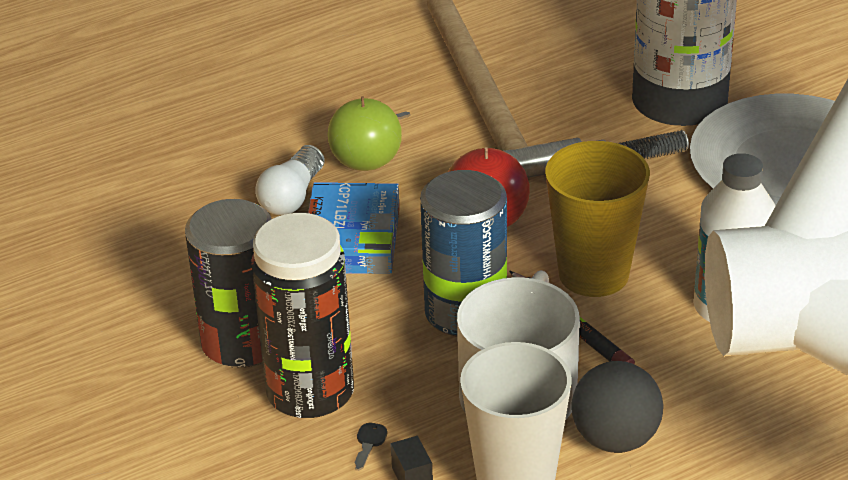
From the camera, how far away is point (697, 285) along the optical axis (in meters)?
1.474

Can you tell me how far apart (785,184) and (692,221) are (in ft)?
0.312

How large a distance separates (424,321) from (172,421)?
0.719ft

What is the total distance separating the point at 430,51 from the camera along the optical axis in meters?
1.794

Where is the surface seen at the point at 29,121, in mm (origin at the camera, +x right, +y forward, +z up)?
(-365, 1722, 110)

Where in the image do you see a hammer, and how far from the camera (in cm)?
(489, 92), 169.2 cm

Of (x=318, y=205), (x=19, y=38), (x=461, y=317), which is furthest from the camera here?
(x=19, y=38)

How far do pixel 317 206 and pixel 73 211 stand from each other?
220 millimetres

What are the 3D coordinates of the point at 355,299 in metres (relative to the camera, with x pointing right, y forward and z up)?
(-0.056, 1.512, -0.048)

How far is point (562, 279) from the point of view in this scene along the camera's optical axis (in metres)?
1.515

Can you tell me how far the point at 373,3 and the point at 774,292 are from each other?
81.8 centimetres

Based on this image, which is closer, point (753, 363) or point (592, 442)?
point (592, 442)

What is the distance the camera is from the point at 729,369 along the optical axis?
1434mm

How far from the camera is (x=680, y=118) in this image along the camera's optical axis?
1.681 m

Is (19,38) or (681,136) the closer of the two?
(681,136)

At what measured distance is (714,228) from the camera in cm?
142.1

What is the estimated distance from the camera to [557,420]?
4.144 ft

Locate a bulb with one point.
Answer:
(288, 181)

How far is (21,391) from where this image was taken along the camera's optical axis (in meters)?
1.439
